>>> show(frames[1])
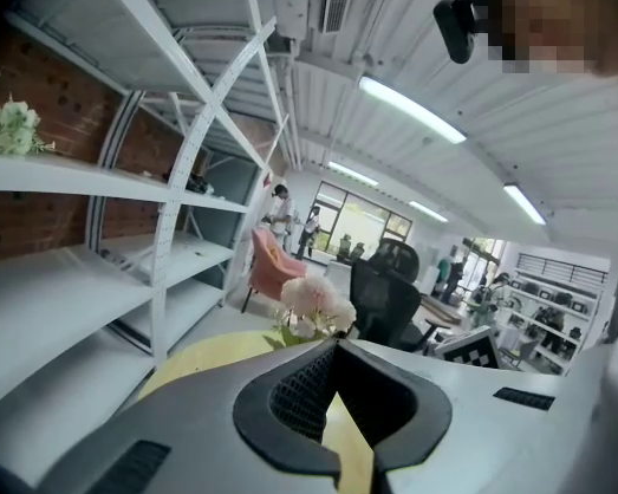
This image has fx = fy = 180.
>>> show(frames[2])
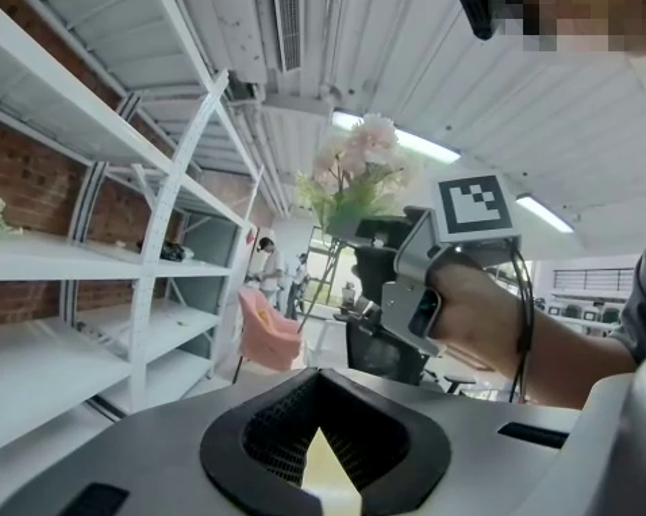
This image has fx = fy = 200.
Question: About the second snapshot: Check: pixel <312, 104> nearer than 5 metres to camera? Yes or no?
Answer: yes

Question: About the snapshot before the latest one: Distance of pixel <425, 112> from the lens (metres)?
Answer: 1.23 metres

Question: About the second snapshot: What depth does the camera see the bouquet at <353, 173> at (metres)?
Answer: 0.23 metres

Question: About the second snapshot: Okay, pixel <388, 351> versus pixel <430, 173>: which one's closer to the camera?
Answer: pixel <388, 351>

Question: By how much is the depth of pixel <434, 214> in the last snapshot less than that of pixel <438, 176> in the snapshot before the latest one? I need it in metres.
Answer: 2.64 metres

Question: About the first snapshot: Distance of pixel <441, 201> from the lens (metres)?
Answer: 3.46 metres

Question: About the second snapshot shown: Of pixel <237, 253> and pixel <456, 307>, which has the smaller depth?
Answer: pixel <456, 307>

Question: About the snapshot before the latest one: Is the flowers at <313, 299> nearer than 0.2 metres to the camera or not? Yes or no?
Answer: no

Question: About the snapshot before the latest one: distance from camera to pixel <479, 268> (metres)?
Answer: 4.04 metres

